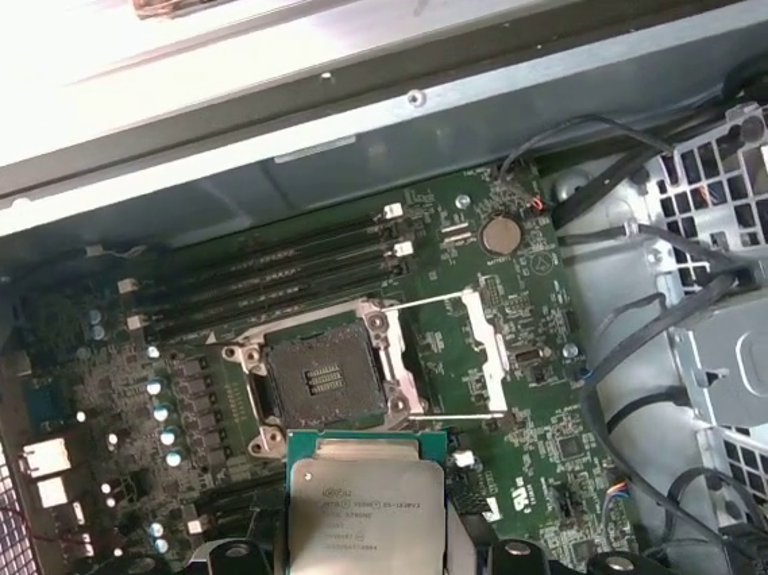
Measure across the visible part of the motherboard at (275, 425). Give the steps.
Physical span: about 28.7 cm
Edges: (81, 470), (582, 355)
Span in pixels = sqrt((582 - 81)^2 + (470 - 355)^2) = 514 px
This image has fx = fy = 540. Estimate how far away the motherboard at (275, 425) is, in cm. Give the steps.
Distance from the camera = focal length * physical span / span in pixels = 540 * 28.7 / 514 = 30.2 cm
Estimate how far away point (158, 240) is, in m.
0.29
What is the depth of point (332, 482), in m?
0.14
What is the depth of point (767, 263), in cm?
23.1
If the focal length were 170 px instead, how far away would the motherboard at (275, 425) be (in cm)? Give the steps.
Distance from the camera = focal length * physical span / span in pixels = 170 * 28.7 / 514 = 9.5 cm
